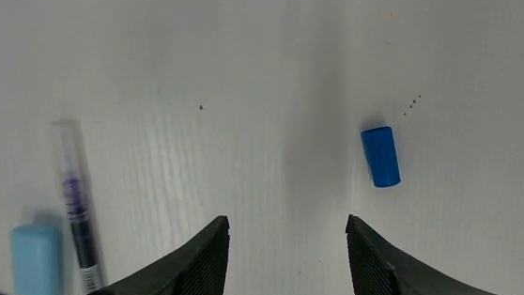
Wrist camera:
Suppose I flip the picture like a mirror. Where does the dark blue pen cap near (377, 140) land relative to the pale blue cap near (37, 257): left or right?
A: right
B: left
-> B
Viewing this photo on a small screen that starts at the top and scrolls down, which of the pale blue cap near (37, 257) or the dark blue pen cap near (377, 140) comes into view first?
A: the dark blue pen cap
B: the pale blue cap
-> A
If the image were rotated 90 degrees clockwise, would the pale blue cap near (37, 257) be below or above the dark blue pen cap near (377, 140)?
A: above
B: below
-> A
